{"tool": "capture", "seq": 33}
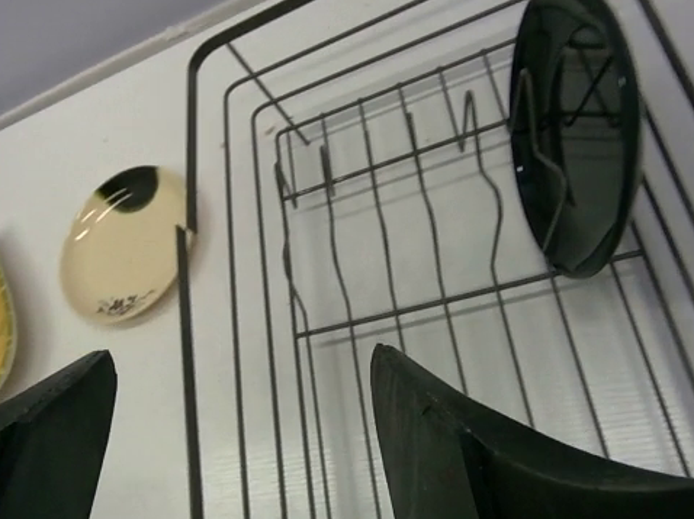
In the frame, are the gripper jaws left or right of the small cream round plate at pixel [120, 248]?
right
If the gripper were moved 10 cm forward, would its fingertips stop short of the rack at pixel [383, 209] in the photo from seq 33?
yes
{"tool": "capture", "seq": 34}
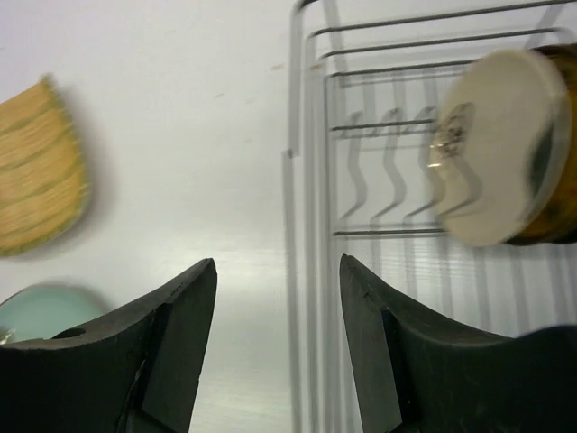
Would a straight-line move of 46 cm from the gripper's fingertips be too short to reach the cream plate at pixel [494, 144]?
no
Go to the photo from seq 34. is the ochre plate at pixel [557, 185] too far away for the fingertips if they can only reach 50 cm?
no
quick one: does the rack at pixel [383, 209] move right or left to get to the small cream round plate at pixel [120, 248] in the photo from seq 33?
left
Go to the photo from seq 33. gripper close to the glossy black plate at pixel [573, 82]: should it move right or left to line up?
right
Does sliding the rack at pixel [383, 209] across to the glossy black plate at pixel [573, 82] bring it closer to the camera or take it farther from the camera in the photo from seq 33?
closer
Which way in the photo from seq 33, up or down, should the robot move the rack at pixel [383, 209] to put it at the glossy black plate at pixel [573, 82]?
up
